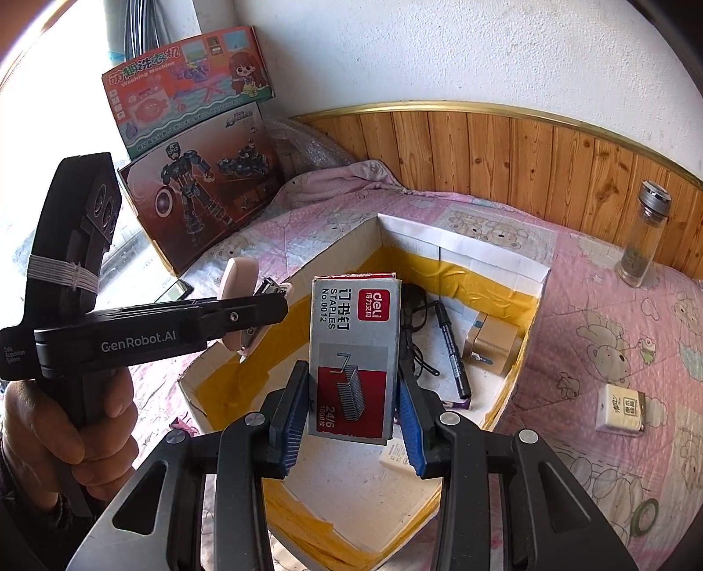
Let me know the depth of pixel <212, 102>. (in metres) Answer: 0.516 m
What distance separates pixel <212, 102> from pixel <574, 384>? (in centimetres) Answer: 93.8 cm
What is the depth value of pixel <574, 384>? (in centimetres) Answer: 22.8 cm
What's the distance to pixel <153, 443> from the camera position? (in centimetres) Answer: 27.8 cm
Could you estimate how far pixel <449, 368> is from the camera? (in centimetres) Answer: 29.3 cm
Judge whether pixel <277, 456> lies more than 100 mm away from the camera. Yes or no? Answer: no
